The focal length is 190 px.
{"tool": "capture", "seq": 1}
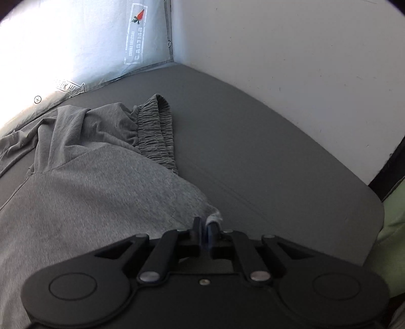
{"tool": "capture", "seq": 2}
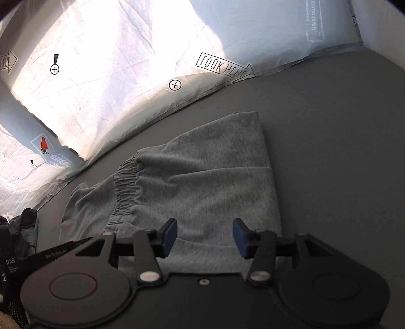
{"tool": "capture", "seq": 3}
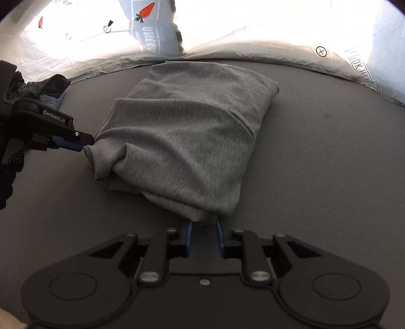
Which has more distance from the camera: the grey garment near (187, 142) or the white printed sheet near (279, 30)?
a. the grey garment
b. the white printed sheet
b. the white printed sheet
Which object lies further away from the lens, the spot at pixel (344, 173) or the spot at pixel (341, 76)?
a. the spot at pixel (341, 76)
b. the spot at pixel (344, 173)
a. the spot at pixel (341, 76)
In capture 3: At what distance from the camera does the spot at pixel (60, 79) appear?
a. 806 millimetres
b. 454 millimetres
b. 454 millimetres
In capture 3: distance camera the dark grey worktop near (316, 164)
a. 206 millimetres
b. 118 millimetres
a. 206 millimetres
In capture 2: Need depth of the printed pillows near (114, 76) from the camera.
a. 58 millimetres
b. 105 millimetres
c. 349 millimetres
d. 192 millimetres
c. 349 millimetres
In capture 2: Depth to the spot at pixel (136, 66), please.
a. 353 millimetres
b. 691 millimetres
a. 353 millimetres
